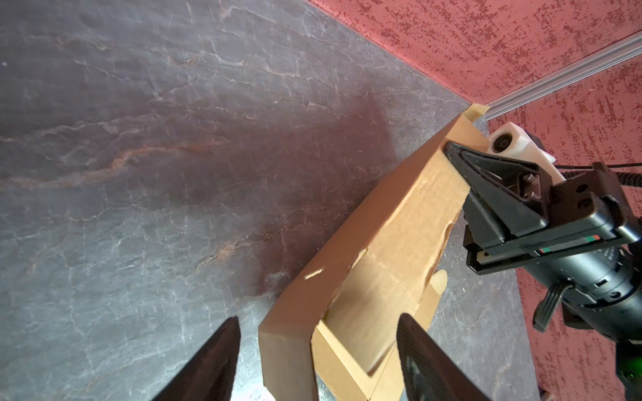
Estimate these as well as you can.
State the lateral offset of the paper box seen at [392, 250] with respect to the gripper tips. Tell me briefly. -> Roughly 44 millimetres right for the paper box seen at [392, 250].
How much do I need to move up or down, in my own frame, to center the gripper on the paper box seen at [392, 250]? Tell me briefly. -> Approximately 4 millimetres up.
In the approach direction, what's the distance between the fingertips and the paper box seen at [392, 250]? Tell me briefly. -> 43 millimetres along the approach axis.
